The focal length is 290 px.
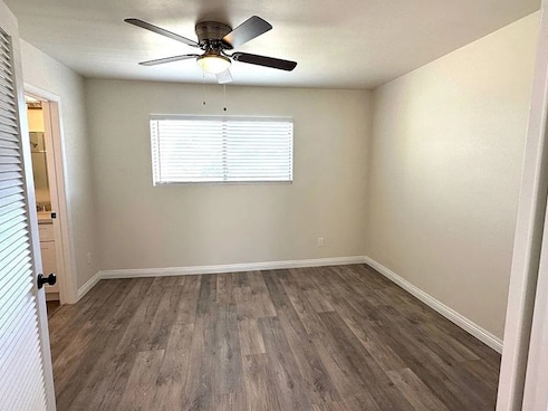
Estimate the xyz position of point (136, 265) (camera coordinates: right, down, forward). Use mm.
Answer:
(-1743, 747, 3673)

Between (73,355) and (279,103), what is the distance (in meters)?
3.28

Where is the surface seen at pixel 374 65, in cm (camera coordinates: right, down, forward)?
(99, -139, 285)

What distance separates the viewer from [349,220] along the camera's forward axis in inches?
163

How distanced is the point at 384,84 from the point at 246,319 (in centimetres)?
316

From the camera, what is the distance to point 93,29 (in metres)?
1.97

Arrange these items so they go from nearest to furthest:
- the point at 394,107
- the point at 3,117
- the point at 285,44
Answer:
the point at 3,117
the point at 285,44
the point at 394,107

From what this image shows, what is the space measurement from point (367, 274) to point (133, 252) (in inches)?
119

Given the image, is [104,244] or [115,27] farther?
[104,244]

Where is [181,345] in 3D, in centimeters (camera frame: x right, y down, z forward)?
(-75, 112, 236)

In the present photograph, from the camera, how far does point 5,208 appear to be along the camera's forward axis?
39.8 inches

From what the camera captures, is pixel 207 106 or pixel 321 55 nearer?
pixel 321 55

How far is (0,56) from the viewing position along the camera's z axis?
102 cm

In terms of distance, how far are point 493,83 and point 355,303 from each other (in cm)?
228

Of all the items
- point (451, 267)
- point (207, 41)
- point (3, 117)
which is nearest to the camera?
point (3, 117)

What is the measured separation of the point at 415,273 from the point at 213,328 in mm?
2202

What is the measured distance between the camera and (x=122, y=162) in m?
3.44

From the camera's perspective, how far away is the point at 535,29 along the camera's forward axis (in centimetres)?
188

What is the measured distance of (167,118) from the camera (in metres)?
3.47

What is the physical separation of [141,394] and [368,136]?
370 centimetres

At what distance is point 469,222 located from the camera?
2.54 m

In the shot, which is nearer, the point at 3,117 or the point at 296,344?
the point at 3,117

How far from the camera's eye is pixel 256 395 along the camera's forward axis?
1.88 m
